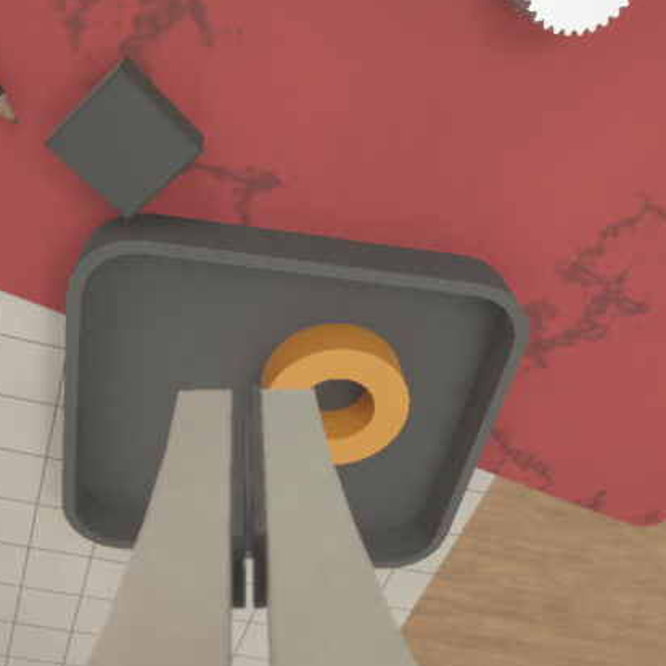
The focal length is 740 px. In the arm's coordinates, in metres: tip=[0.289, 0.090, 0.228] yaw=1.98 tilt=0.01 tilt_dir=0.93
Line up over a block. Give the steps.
Block: at (126, 139)
Going straight down, the gripper lands at: (238, 74)
Gap right in the image ≈ -0.037 m
Gap up in the image ≈ -0.015 m
Image right, in the arm's axes = (cos(yaw), sin(yaw)) = (cos(1.98), sin(1.98)) = (-0.398, 0.917)
Image up, in the arm's axes = (-sin(yaw), cos(yaw)) = (-0.917, -0.398)
Move = gap right × image right + gap up × image up = -0.037 × (-0.398, 0.917) + (-0.015) × (-0.917, -0.398) = (0.028, -0.028) m
New position = tip + move = (0.289, 0.090) + (0.028, -0.028) = (0.317, 0.062) m
Length of the move = √(0.028² + (-0.028)²) = 0.040 m
Lined up before the move (within 0.02 m)? 0.040 ≥ 0.02, so no
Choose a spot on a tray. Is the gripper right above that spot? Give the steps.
Tray: at (232, 338)
Going straight down, the gripper lands at: (238, 74)
Gap right in the image ≈ -0.004 m
Gap up in the image ≈ -0.105 m
Image right, in the arm's axes = (cos(yaw), sin(yaw)) = (cos(1.98), sin(1.98)) = (-0.398, 0.917)
Image up, in the arm's axes = (-sin(yaw), cos(yaw)) = (-0.917, -0.398)
Move = gap right × image right + gap up × image up = -0.004 × (-0.398, 0.917) + (-0.105) × (-0.917, -0.398) = (0.098, 0.038) m
New position = tip + move = (0.289, 0.090) + (0.098, 0.038) = (0.387, 0.128) m
Length of the move = √(0.098² + 0.038²) = 0.105 m
Lined up (within 0.02 m)? 0.105 ≥ 0.02, so no
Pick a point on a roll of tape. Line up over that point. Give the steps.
Roll of tape: at (349, 361)
Going straight down, the gripper lands at: (238, 74)
Gap right in the image ≈ 0.041 m
Gap up in the image ≈ -0.104 m
Image right, in the arm's axes = (cos(yaw), sin(yaw)) = (cos(1.98), sin(1.98)) = (-0.398, 0.917)
Image up, in the arm's axes = (-sin(yaw), cos(yaw)) = (-0.917, -0.398)
Move = gap right × image right + gap up × image up = 0.041 × (-0.398, 0.917) + (-0.104) × (-0.917, -0.398) = (0.079, 0.079) m
New position = tip + move = (0.289, 0.090) + (0.079, 0.079) = (0.368, 0.169) m
Length of the move = √(0.079² + 0.079²) = 0.112 m
Lined up before the move (within 0.02 m)? 0.112 ≥ 0.02, so no
